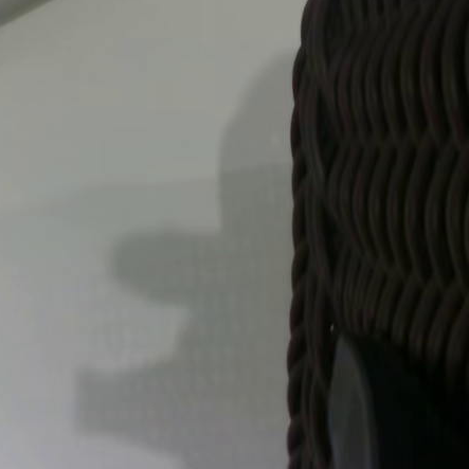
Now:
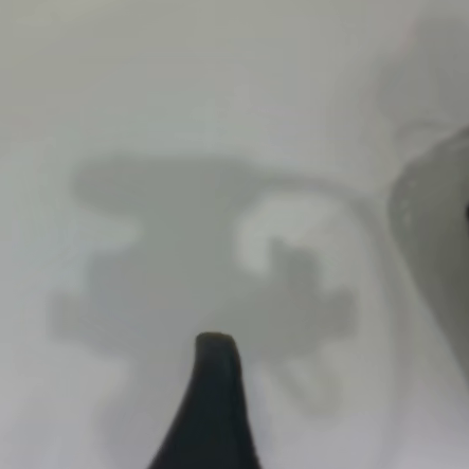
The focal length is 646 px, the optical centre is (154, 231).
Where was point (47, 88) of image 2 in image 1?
[68, 188]
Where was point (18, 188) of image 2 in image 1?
[15, 297]
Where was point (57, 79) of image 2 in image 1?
[81, 180]
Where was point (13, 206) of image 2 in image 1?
[5, 317]
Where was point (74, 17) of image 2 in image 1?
[111, 115]
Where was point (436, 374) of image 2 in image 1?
out of view
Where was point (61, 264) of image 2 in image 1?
[49, 395]
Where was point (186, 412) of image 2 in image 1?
on the gripper
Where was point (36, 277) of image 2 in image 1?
[16, 407]
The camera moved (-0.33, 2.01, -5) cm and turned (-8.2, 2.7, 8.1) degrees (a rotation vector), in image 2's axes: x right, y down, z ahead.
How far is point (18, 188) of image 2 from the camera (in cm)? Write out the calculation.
Same point in image 1: (15, 297)
Lens distortion: small
Corrected for the turn = (15, 297) rotated by (8.2, -2.7, -8.1) degrees = (-12, 226)
Disparity in y = 226 - 188 = 38 px
Pixels from centre = 226 - 231 = -5 px
Depth = (focal length * move down - pixels from centre * move ahead) / disparity = (646 * 2.01 - (-5) * (-5)) / 38 = (1298.46 - 25) / 38 = 1273.46 / 38 = 33.5 cm
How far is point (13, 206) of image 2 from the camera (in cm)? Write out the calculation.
Same point in image 1: (5, 317)
Lens distortion: small
Corrected for the turn = (5, 317) rotated by (8.2, -2.7, -8.1) degrees = (-18, 247)
Disparity in y = 247 - 206 = 41 px
Pixels from centre = 247 - 231 = 16 px
Depth = (focal length * move down - pixels from centre * move ahead) / disparity = (646 * 2.01 - 16 * (-5)) / 41 = (1298.46 - (-80)) / 41 = 1378.46 / 41 = 33.6 cm
